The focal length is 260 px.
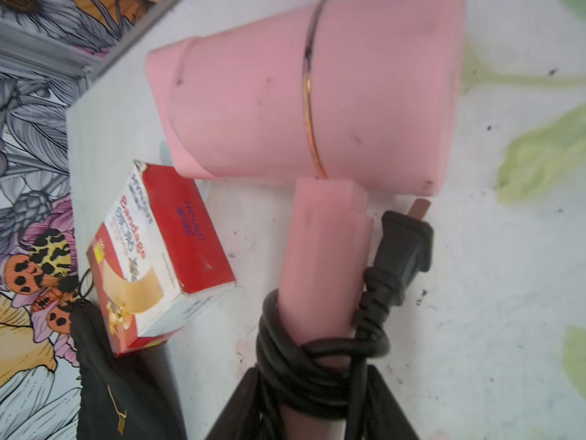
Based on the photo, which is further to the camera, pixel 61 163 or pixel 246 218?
pixel 61 163

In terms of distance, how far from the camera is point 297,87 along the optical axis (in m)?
0.086

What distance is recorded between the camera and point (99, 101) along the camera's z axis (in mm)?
345

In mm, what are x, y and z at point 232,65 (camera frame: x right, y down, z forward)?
(-21, -52, 98)

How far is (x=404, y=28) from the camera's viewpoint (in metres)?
0.072

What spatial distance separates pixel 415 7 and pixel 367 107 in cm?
2.7

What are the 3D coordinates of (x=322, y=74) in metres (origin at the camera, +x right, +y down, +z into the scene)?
(0.009, -0.042, 0.083)

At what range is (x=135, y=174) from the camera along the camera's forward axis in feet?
0.665

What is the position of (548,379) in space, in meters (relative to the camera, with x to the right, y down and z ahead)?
(0.105, 0.061, 0.099)

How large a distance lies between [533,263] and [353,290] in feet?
0.260

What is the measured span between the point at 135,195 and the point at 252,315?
4.76 inches

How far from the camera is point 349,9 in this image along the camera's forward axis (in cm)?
8.2

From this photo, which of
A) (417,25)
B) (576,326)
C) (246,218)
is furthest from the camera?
(246,218)

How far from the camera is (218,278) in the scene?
19.2 cm

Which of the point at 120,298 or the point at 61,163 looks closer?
the point at 120,298

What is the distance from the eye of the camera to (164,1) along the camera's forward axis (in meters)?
0.258

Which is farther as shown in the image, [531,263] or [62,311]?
[62,311]

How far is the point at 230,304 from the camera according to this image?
21.2 centimetres

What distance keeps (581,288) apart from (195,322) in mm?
254

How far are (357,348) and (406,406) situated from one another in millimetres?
84

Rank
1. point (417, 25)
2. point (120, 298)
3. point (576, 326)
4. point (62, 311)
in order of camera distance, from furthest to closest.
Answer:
point (62, 311), point (120, 298), point (576, 326), point (417, 25)

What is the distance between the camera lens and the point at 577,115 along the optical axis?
94mm

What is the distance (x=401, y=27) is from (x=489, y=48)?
6.8cm
